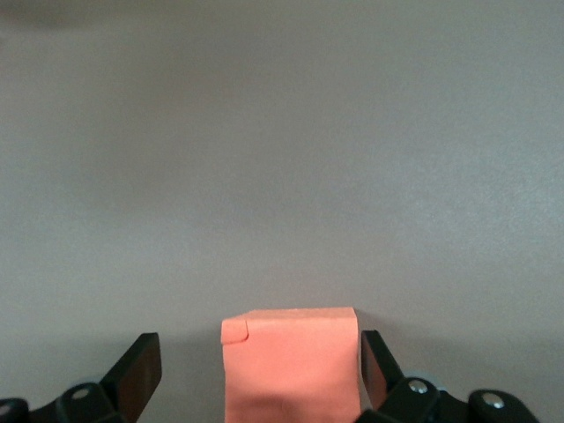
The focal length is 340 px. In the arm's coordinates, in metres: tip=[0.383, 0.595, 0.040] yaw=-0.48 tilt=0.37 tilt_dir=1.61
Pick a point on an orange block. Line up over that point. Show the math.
Orange block: at (291, 360)
Where the gripper would land: (261, 336)
Gap right in the image ≈ 0.016 m
Gap up in the image ≈ -0.007 m
Image right, in the arm's axes = (cos(yaw), sin(yaw)) = (cos(-0.48), sin(-0.48)) = (0.887, -0.462)
Image up, in the arm's axes = (-sin(yaw), cos(yaw)) = (0.462, 0.887)
Move = gap right × image right + gap up × image up = 0.016 × (0.887, -0.462) + (-0.007) × (0.462, 0.887) = (0.011, -0.014) m
Goal = tip + move = (0.383, 0.595) + (0.011, -0.014) = (0.394, 0.581) m
Length of the move = √(0.011² + (-0.014)²) = 0.018 m
Lined up to begin with (within 0.02 m)? 0.018 < 0.02, so yes
